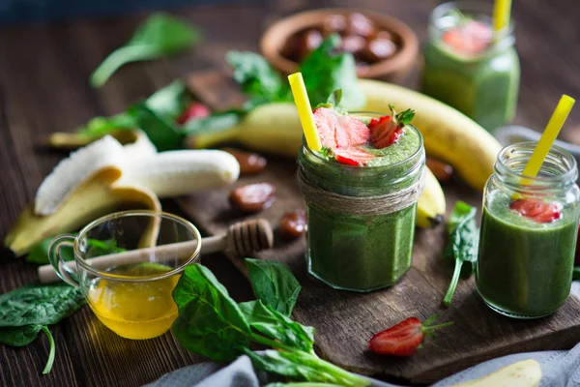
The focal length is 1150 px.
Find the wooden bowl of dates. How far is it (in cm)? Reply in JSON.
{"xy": [358, 38], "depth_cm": 91.6}
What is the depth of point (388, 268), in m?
0.69
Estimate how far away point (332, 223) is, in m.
0.67
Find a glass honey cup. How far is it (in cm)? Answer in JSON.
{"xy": [130, 269], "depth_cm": 70.5}
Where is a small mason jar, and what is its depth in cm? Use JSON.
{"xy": [361, 218], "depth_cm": 66.3}
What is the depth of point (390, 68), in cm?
87.7
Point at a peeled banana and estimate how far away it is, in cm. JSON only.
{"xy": [116, 186], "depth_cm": 76.4}
